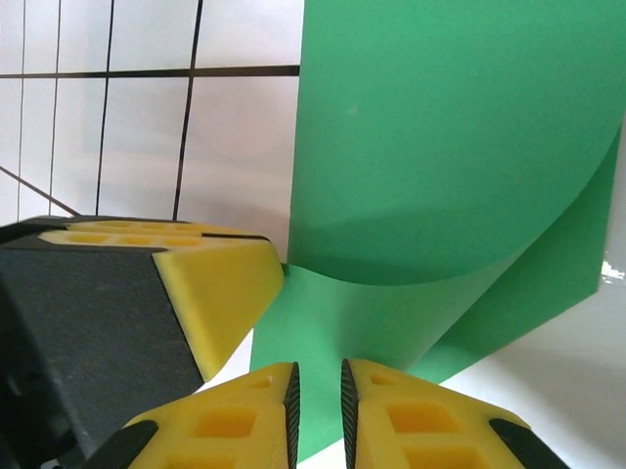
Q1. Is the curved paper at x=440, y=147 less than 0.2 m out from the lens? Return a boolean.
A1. True

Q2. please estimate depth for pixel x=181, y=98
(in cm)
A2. 19.1 cm.

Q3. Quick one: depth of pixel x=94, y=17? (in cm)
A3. 25.7 cm.

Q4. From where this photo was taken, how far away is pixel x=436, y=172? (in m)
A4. 0.106 m.

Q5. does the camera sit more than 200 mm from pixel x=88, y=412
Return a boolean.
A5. False

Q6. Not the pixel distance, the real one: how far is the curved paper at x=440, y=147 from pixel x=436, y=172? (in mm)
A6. 7 mm.

